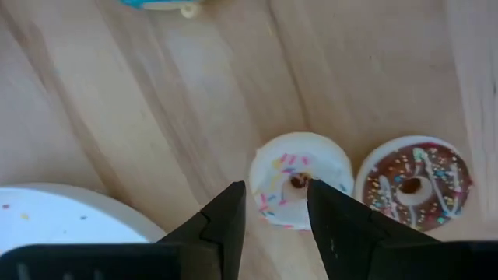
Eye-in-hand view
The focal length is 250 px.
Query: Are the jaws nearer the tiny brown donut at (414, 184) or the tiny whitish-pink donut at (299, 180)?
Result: the tiny whitish-pink donut
